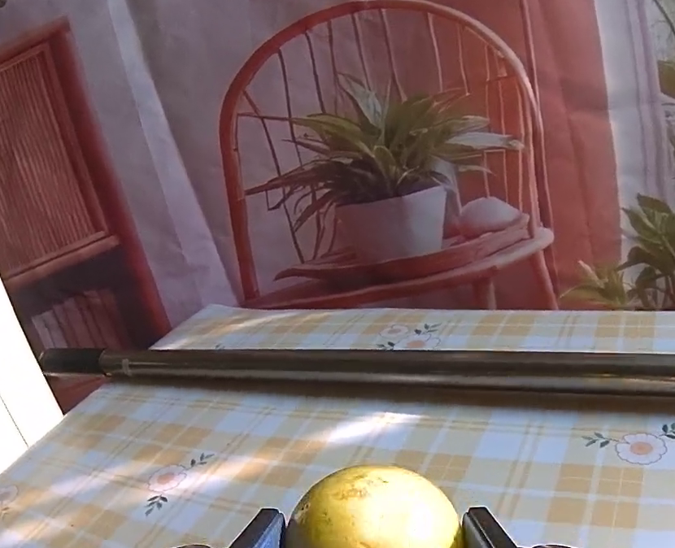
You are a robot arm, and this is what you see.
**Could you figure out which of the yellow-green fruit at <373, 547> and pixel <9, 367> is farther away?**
pixel <9, 367>

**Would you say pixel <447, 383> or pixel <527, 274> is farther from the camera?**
pixel <527, 274>

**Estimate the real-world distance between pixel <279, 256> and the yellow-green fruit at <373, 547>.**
approximately 0.672 m

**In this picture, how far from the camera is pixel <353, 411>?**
approximately 0.434 m

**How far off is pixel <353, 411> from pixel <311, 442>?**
approximately 0.042 m

